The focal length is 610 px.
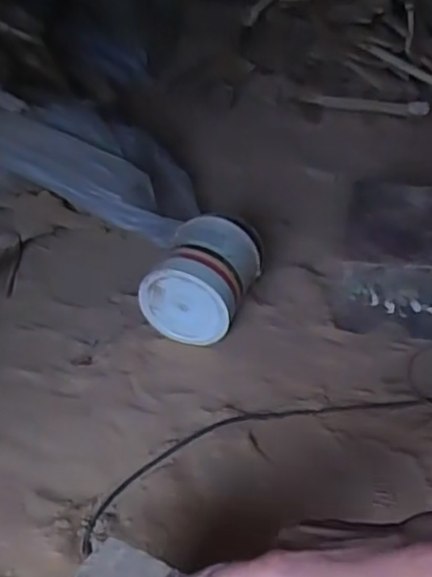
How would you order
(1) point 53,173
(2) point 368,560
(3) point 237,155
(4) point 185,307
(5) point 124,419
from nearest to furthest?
(2) point 368,560 → (5) point 124,419 → (4) point 185,307 → (1) point 53,173 → (3) point 237,155

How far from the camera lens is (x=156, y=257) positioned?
1353 millimetres

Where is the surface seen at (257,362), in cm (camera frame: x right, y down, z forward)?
(7.5, 13.5, 111.3)

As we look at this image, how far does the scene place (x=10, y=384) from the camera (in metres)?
1.089

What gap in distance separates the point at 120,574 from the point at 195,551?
0.238m

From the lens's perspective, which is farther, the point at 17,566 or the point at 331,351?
the point at 331,351

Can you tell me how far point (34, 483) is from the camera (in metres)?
0.917

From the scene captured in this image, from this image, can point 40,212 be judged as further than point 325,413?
Yes

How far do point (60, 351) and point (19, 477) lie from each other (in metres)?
0.280

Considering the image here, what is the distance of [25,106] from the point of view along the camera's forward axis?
1286 mm

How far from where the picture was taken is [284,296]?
1271 mm

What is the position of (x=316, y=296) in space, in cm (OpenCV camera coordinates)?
(21.2, 1.6, 127.7)

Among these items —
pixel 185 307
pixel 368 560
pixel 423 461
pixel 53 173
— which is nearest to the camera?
pixel 368 560

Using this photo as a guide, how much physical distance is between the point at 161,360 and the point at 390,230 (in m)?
0.485

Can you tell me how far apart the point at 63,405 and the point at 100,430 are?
0.090 metres

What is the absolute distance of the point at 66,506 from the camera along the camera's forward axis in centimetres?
88.4

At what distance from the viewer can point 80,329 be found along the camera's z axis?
1.198 m

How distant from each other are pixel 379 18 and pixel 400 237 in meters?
0.912

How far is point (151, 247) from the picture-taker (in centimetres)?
136.4

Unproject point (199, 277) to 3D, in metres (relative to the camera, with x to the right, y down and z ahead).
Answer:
(-0.028, -0.019, 1.078)

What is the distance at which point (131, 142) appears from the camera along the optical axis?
1422mm

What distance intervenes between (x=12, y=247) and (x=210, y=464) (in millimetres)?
681

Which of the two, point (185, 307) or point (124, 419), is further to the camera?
point (185, 307)
